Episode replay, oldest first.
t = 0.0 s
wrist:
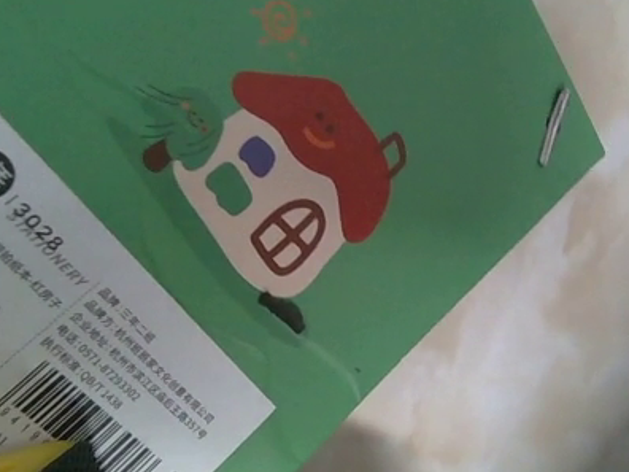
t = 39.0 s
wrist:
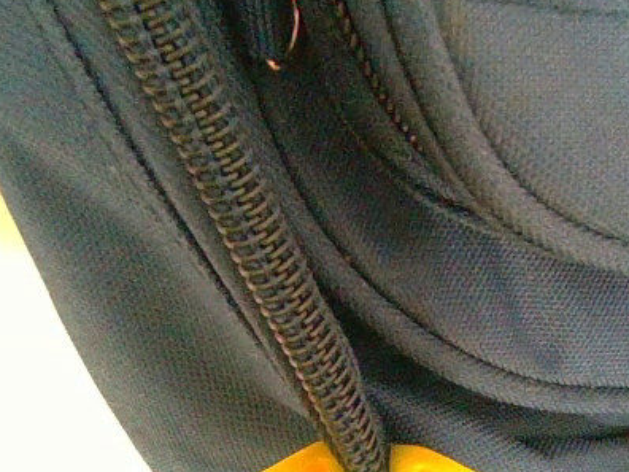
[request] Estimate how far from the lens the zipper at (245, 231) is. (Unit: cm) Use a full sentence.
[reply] The camera is separated from the zipper at (245, 231) by 7.2 cm.
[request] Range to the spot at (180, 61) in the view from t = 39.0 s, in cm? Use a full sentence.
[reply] Seen from the camera, the spot at (180, 61) in the view from t = 39.0 s lies at a depth of 6.8 cm.
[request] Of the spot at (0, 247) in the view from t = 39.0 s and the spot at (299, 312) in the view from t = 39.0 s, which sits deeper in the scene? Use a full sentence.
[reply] Of the two, the spot at (0, 247) in the view from t = 39.0 s and the spot at (299, 312) in the view from t = 39.0 s, the farther is the spot at (0, 247) in the view from t = 39.0 s.
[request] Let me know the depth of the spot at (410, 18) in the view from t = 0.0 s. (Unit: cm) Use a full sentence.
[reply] From the lens, the spot at (410, 18) in the view from t = 0.0 s is about 12.3 cm away.
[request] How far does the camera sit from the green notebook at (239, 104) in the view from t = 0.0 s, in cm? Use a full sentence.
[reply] The camera is separated from the green notebook at (239, 104) in the view from t = 0.0 s by 11.0 cm.
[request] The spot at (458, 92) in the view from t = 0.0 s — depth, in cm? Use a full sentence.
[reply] The camera's distance to the spot at (458, 92) in the view from t = 0.0 s comes out to 13.0 cm.
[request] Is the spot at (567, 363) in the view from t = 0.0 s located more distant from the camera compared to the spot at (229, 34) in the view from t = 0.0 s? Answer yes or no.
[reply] yes
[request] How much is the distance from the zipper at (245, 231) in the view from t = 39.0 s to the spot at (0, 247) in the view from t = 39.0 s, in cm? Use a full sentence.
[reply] The distance of the zipper at (245, 231) in the view from t = 39.0 s from the spot at (0, 247) in the view from t = 39.0 s is about 7.8 cm.
